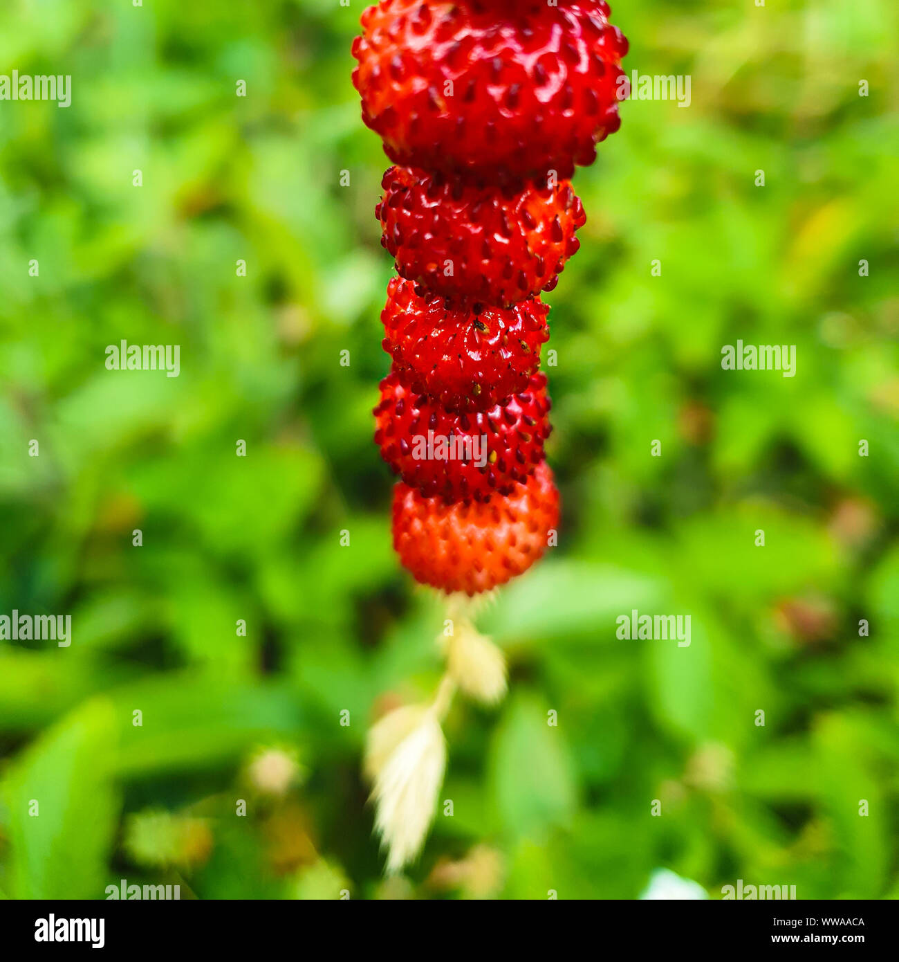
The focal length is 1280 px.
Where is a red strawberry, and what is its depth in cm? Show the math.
Position in the image: (477, 234)
Edges: (381, 223), (577, 248)
Span in pixels = √((577 - 381)² + (248 - 223)²) = 198 px
Real span ≈ 1.2 cm
Depth = focal length × real span / span in pixels = 1280 × 1.2 / 198 = 7.8 cm
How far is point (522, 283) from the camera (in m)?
0.08
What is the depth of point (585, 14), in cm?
7.8
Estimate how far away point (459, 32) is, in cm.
7.7
